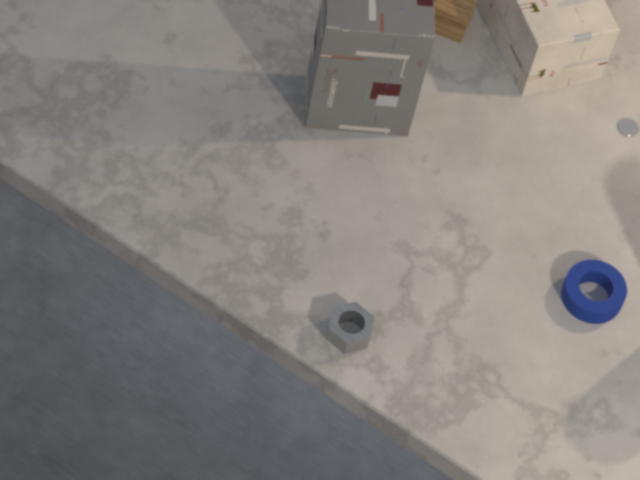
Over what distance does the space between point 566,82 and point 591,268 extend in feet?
0.732

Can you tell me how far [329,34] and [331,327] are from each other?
0.866 ft

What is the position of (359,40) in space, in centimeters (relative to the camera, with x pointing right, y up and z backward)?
(3.6, 18.1, -190.3)

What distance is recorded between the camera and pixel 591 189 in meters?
2.021

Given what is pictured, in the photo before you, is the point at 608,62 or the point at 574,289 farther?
the point at 608,62

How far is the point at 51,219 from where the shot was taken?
279.4cm

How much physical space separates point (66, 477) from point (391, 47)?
0.910 metres

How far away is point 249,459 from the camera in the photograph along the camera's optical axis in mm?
2639

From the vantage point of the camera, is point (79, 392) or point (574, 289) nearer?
point (574, 289)

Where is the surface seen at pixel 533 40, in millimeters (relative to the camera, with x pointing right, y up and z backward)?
(204, 191, -2013)

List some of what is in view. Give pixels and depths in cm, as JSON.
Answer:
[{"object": "nut", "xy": [353, 316], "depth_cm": 189.9}, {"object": "box", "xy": [368, 64], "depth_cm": 193.3}]

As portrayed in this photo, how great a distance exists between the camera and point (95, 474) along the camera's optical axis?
2602mm

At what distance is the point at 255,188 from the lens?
1.974 meters

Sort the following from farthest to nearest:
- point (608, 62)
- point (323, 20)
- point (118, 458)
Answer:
point (118, 458) > point (608, 62) > point (323, 20)

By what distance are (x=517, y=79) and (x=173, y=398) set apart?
0.797 meters

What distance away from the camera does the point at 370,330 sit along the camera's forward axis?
1.882 m

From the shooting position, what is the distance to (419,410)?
73.51 inches

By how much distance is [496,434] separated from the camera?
6.115 feet
